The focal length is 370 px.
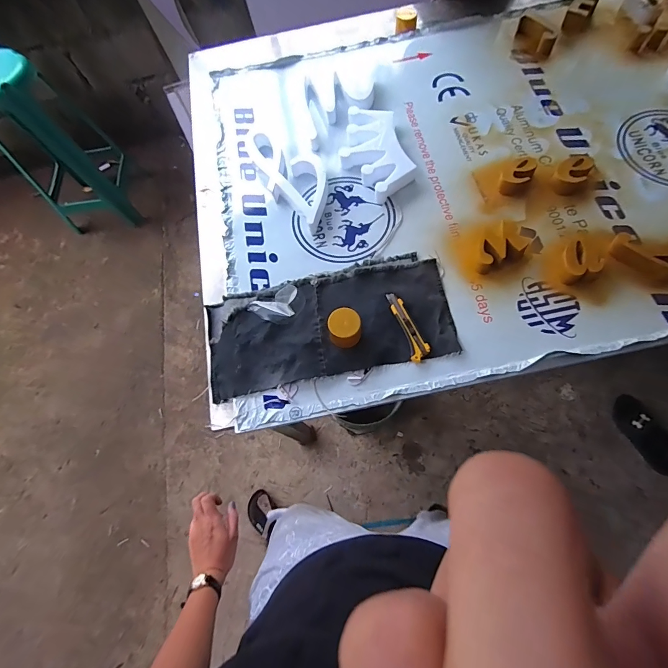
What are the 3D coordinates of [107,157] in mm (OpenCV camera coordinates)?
(-1205, -944, 1968)

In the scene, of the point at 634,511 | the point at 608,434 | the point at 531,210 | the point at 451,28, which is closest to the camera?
the point at 531,210

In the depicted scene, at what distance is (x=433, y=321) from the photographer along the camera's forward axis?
0.74 meters

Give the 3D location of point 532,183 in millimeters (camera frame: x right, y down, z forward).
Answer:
(468, -355, 839)

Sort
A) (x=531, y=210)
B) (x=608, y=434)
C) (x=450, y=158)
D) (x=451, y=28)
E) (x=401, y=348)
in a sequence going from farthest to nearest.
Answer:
1. (x=608, y=434)
2. (x=451, y=28)
3. (x=450, y=158)
4. (x=531, y=210)
5. (x=401, y=348)

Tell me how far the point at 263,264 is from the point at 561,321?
650 millimetres

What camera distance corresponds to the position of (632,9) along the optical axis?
1027 millimetres

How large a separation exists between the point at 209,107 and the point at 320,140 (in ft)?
1.26

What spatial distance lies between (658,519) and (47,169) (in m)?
3.21

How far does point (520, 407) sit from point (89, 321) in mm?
1973

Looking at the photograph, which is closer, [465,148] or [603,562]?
[465,148]

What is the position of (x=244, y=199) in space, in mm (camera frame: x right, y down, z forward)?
(-223, -339, 919)

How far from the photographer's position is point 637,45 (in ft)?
3.28

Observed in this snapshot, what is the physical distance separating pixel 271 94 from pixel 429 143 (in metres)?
0.48

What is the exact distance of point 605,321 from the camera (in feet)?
2.34

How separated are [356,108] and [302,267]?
48.3 cm

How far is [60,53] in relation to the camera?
1.62m

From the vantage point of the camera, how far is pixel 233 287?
2.717ft

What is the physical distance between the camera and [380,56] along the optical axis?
1.05 metres

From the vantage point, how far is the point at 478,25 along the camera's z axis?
1097mm

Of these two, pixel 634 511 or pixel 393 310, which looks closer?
pixel 393 310

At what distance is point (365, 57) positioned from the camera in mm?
1054
